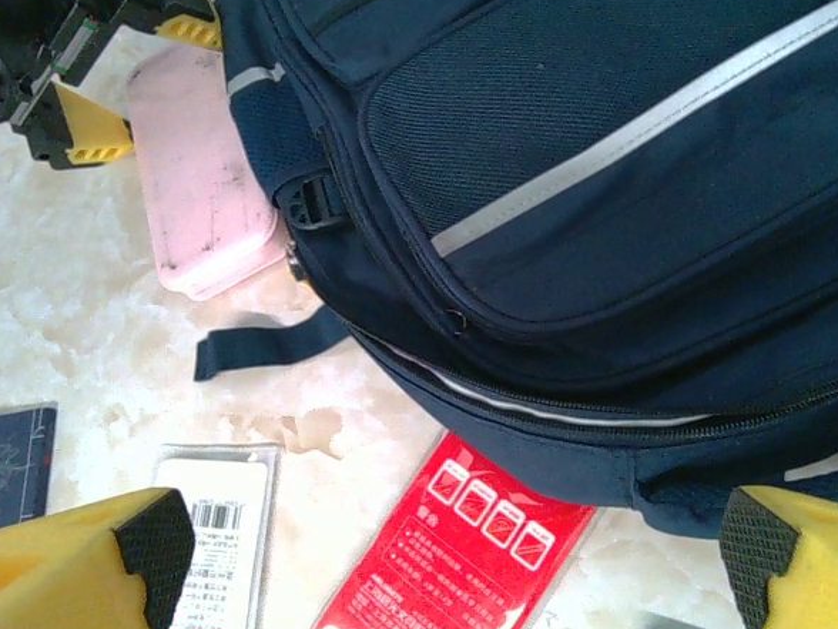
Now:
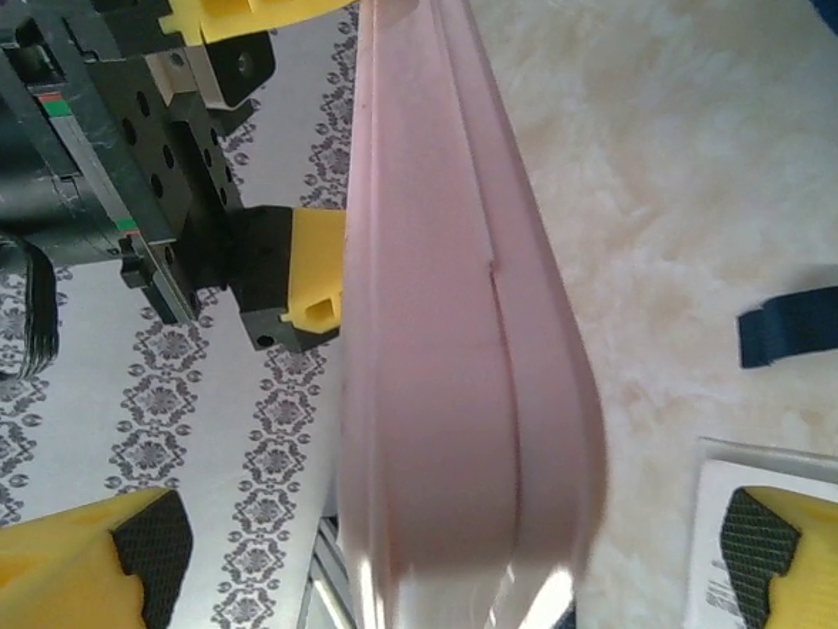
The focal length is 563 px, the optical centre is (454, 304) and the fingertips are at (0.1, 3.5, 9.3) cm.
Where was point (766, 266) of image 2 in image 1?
[221, 313]
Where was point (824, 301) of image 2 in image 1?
[245, 337]
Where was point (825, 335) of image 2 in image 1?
[243, 357]
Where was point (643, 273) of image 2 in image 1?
[135, 313]
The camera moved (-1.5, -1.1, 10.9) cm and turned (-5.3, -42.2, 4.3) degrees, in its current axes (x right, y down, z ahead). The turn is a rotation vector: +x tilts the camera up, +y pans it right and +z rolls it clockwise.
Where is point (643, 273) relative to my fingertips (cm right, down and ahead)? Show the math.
In image 1: (135, 313)
Lens distortion: too large to triangulate
Depth by eye ≈ 32.2 cm
Right of the camera = (x - centre x) · depth / focal length = (643 - 454) · 32.2 / 563 = 10.8 cm
Down from the camera = (y - centre y) · depth / focal length = (273 - 304) · 32.2 / 563 = -1.8 cm
Offset = (right, down, depth) - fingertips = (10.8, -1.8, 32.2) - (0.1, 3.5, 9.3) = (10.7, -5.3, 22.9) cm
Would the fingertips close on that exact spot? no
